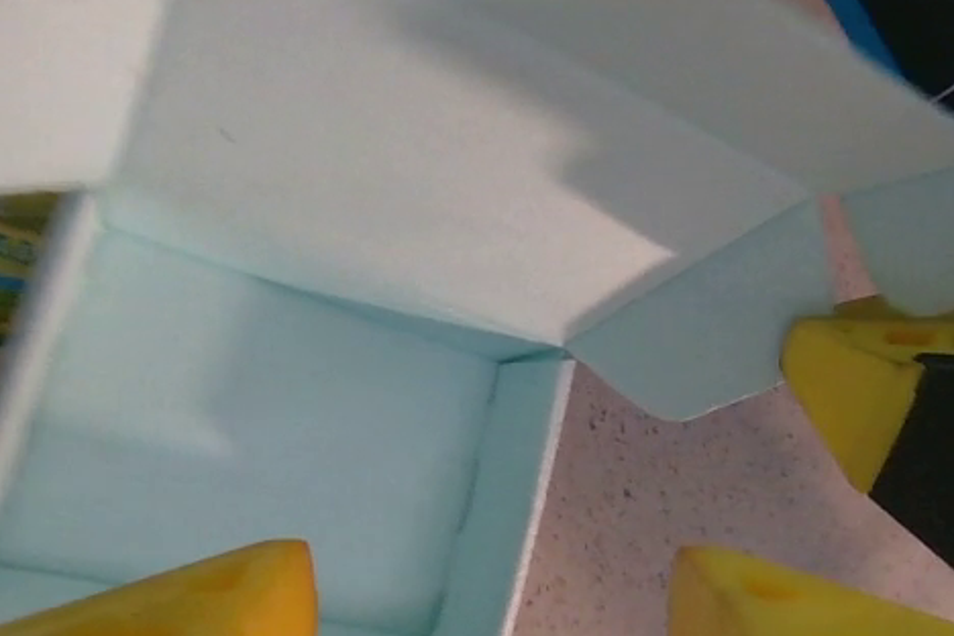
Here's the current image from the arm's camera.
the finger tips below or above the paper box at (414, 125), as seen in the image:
below
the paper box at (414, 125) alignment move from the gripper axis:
2 cm to the left; 3 cm up
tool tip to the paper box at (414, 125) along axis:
10 cm
